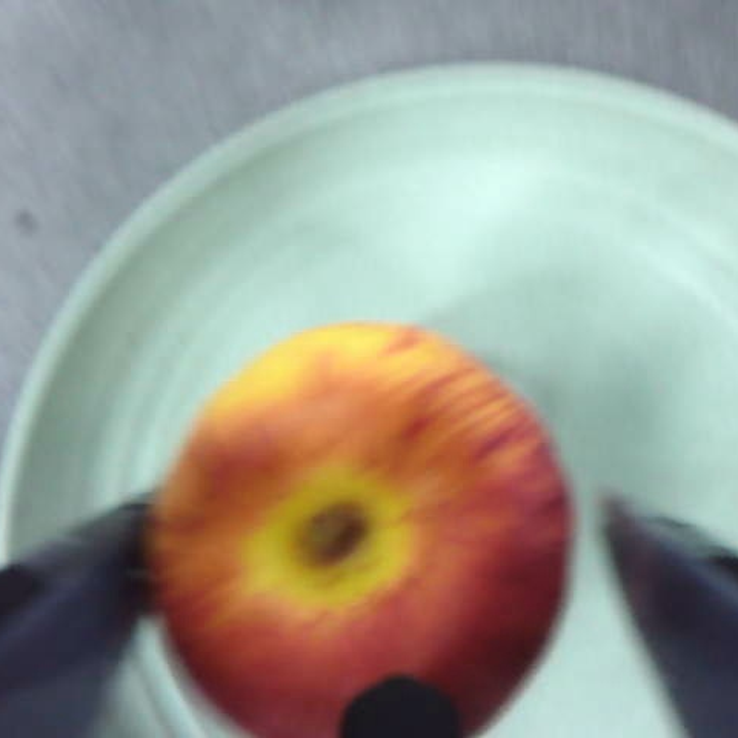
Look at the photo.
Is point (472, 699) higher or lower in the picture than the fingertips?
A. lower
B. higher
A.
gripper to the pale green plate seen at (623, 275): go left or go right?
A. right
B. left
A.
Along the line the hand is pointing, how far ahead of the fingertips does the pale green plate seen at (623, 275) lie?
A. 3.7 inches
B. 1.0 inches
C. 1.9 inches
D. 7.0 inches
C.
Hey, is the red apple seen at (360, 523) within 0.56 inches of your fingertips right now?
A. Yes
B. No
B.
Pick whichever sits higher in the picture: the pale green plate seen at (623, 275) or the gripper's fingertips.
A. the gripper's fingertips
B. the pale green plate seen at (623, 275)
B.
